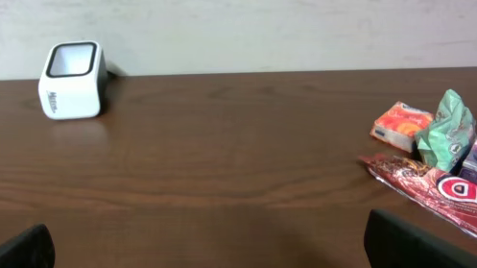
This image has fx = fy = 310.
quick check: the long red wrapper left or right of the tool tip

right

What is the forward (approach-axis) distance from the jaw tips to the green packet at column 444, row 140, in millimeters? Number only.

226

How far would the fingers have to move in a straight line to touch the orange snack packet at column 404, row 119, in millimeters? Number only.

397

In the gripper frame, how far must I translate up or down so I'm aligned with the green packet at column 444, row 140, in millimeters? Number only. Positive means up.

-75

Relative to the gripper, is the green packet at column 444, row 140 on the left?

no

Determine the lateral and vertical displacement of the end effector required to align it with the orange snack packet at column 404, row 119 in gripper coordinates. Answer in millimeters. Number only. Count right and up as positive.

[257, -78]

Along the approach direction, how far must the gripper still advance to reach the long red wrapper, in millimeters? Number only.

176

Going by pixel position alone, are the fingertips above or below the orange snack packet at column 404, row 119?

below

